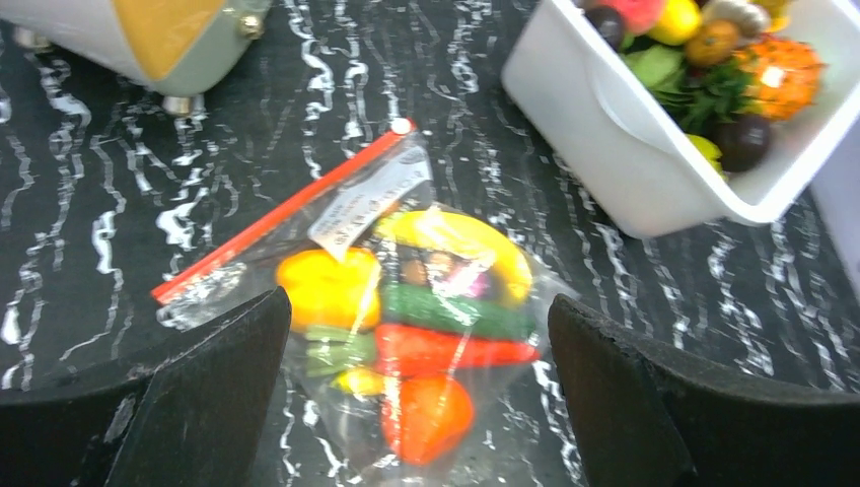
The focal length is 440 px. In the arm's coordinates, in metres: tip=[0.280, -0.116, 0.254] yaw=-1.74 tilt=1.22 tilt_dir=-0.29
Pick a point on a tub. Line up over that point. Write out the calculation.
Tub: pixel (608, 152)
Going straight down, the gripper lands at: (340, 352)
Offset right in the image ≈ 0.252 m
Offset up in the image ≈ 0.202 m
Image right, in the arm's axes = (cos(yaw), sin(yaw)) = (cos(-1.74), sin(-1.74)) = (-0.168, -0.986)
Image up, in the arm's axes = (-sin(yaw), cos(yaw)) = (0.986, -0.168)
Move = offset right × image right + offset up × image up = 0.252 × (-0.168, -0.986) + 0.202 × (0.986, -0.168) = (0.157, -0.282) m
Target = tip + move = (0.280, -0.116) + (0.157, -0.282) = (0.437, -0.398) m
Distance to move = √(0.157² + (-0.282)²) = 0.323 m
Lined up before the move (within 0.02 m)? 0.323 ≥ 0.02, so no
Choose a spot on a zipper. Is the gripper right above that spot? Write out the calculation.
Zipper: pixel (280, 211)
Going straight down, the gripper lands at: (340, 352)
Offset right in the image ≈ -0.055 m
Offset up in the image ≈ 0.126 m
Image right, in the arm's axes = (cos(yaw), sin(yaw)) = (cos(-1.74), sin(-1.74)) = (-0.168, -0.986)
Image up, in the arm's axes = (-sin(yaw), cos(yaw)) = (0.986, -0.168)
Move = offset right × image right + offset up × image up = -0.055 × (-0.168, -0.986) + 0.126 × (0.986, -0.168) = (0.133, 0.033) m
Target = tip + move = (0.280, -0.116) + (0.133, 0.033) = (0.413, -0.083) m
Distance to move = √(0.133² + 0.033²) = 0.137 m
Lined up (within 0.02 m)? 0.137 ≥ 0.02, so no
